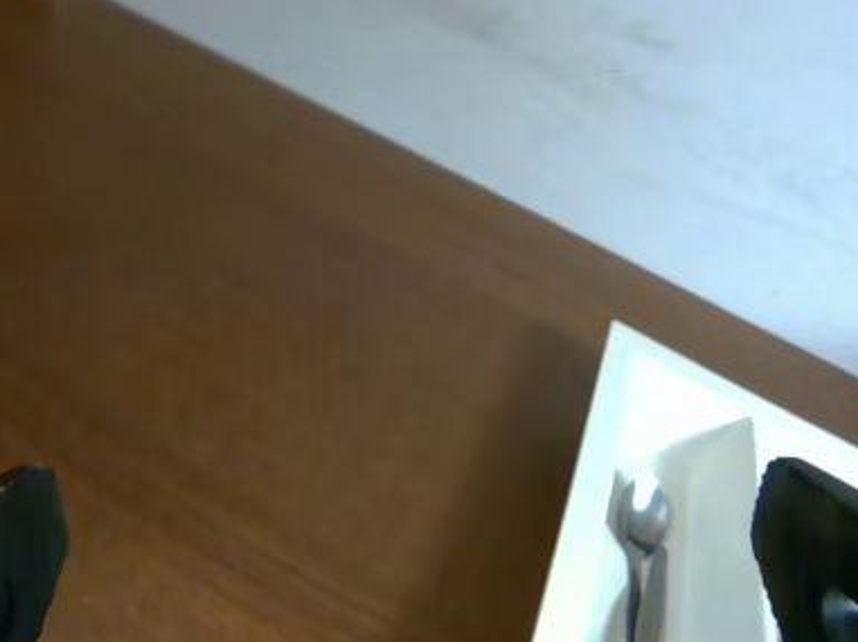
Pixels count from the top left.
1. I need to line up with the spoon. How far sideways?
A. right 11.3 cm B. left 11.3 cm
A
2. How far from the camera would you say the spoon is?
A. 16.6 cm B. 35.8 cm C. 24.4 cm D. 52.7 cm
B
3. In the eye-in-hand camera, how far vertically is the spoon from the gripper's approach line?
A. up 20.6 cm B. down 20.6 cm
B
